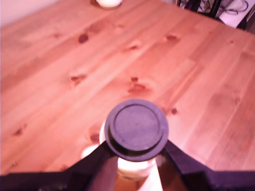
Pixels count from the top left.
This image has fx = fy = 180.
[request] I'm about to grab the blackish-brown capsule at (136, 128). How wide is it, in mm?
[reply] I'd put it at 35 millimeters.
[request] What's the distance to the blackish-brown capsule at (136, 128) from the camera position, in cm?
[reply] Maybe 9.7 centimeters.
